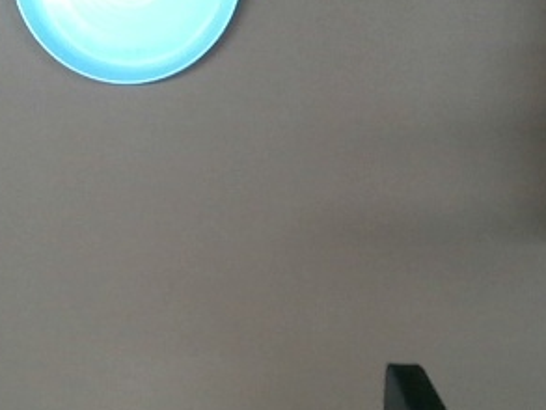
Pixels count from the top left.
Q: Please tell me the depth of point (461, 323) as seen from the camera.
A: 635 mm
Q: At what distance from the camera does point (526, 315) appear?
A: 634 mm
Q: Quick one: depth of point (403, 235)?
A: 617 mm
Q: What's the depth of point (397, 282) in this frame?
A: 625 mm
Q: Estimate the true distance between point (397, 282) and point (526, 315).
A: 111 mm
Q: What's the range from the camera to point (118, 274)?
A: 619 mm
Q: Tell me how far it is between point (461, 323) and point (403, 235).
A: 91 mm
Q: Estimate the camera's range to point (412, 287).
A: 627 mm
